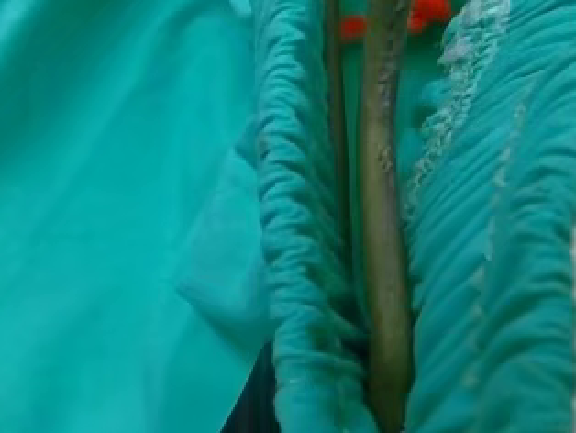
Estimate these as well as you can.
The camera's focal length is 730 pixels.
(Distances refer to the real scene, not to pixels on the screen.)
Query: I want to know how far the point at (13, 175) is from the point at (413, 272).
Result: 9.8 centimetres.
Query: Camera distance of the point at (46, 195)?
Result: 14.0 centimetres.
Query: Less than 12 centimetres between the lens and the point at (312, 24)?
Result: Yes.
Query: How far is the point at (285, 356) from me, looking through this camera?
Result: 6.4 centimetres.
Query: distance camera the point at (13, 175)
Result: 14.1 centimetres.
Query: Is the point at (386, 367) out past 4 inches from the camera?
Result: No.
